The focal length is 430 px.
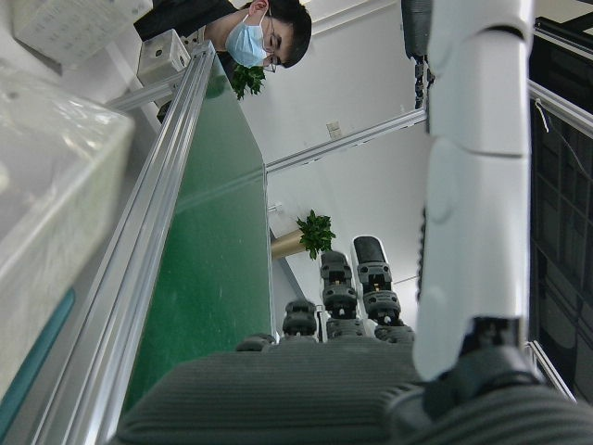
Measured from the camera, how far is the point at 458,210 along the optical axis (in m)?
0.072

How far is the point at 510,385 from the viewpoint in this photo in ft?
0.209

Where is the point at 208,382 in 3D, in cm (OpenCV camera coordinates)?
(-1.8, 3.1, 8.4)

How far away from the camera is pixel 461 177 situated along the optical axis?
7.3cm

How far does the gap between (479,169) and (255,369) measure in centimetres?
5.7

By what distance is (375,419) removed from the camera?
73 millimetres

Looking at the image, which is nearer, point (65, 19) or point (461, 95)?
point (461, 95)

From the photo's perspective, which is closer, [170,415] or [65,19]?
[170,415]

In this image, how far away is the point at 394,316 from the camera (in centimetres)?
21.6

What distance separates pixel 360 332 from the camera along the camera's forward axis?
7.98 inches

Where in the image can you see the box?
(46, 214)

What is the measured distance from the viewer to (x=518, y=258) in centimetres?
6.9

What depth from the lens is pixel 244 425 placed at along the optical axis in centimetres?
7.4

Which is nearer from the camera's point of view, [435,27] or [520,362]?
[520,362]

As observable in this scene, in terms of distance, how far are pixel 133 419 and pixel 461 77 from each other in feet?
0.277

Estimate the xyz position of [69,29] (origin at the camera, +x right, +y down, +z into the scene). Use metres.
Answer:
(-0.358, -0.309, 0.672)
